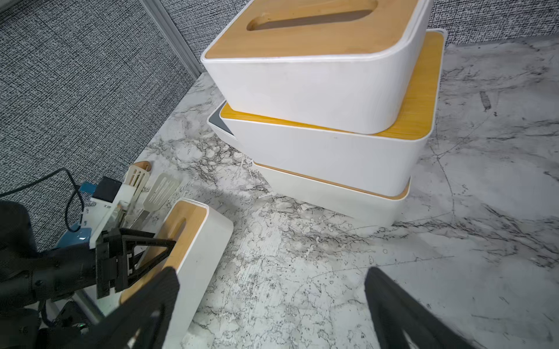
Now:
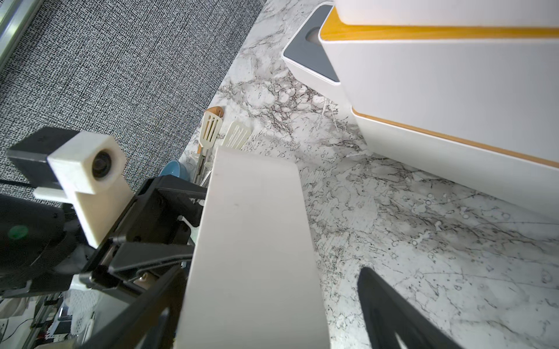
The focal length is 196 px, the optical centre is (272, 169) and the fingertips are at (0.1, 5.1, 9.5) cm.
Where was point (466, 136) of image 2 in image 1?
[320, 176]
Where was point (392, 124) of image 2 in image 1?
[282, 171]
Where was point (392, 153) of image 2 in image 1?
[288, 192]
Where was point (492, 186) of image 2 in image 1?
[338, 207]
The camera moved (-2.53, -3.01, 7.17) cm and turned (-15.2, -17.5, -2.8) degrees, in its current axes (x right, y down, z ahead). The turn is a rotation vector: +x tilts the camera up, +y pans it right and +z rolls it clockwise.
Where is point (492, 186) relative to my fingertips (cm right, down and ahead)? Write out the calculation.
Same point in image 1: (338, 207)
Lens distortion: small
Corrected for the turn = (338, 207) rotated by (15.2, 17.5, 2.8) degrees = (412, 161)
Parallax in x = 412 - 492 = -80 px
Pixels from centre = 412 - 272 = 140 px
Depth = (focal length · move right - pixels from centre · move ahead) / parallax = (196 · (-2.53) - 140 · 7.17) / (-80) = (-495.88 - 1003.8) / (-80) = -1499.68 / (-80) = 18.7 cm
Right of the camera = (x - centre x) · depth / focal length = (492 - 272) · 18.7 / 196 = 21.0 cm
Down from the camera = (y - centre y) · depth / focal length = (186 - 169) · 18.7 / 196 = 1.6 cm
From the fingertips = (right, down, depth) - fingertips = (21.0, 1.6, 18.7) - (0.1, 5.1, 9.5) = (20.9, -3.5, 9.2) cm
Between the fingers? no
